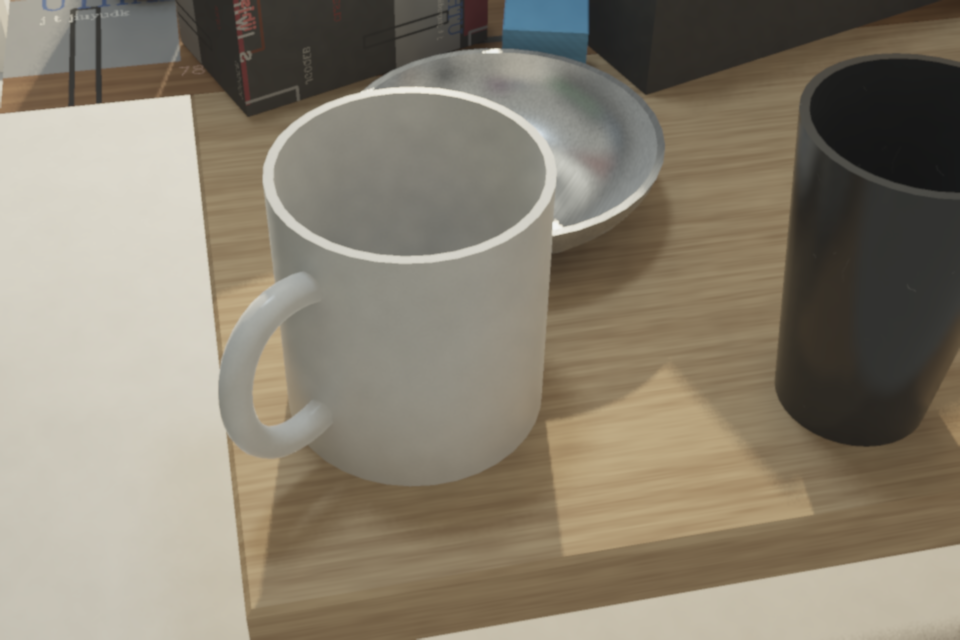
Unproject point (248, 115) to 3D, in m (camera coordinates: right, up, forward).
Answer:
(-0.100, 0.088, 0.583)

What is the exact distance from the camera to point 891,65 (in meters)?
0.419

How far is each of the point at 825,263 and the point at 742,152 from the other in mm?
177

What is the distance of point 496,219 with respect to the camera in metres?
0.455

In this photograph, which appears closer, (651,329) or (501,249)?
(501,249)

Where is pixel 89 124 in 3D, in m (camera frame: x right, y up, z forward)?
(-0.476, 0.238, 1.647)

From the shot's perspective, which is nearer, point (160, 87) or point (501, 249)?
point (501, 249)

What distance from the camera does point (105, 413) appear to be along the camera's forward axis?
129.6cm

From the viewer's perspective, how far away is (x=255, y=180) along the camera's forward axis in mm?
552

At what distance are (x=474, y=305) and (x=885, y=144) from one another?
0.150 metres

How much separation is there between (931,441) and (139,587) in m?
0.846

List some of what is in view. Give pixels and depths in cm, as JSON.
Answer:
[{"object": "cup", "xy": [872, 248], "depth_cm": 38.7}]

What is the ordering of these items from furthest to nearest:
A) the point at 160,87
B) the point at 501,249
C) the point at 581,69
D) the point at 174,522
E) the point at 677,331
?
the point at 174,522
the point at 160,87
the point at 581,69
the point at 677,331
the point at 501,249

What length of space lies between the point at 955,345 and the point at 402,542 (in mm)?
183

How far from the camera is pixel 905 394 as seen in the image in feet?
1.413

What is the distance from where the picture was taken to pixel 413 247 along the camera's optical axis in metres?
0.476

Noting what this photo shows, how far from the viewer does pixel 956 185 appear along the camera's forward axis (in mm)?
433

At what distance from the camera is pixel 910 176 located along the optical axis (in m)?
0.441
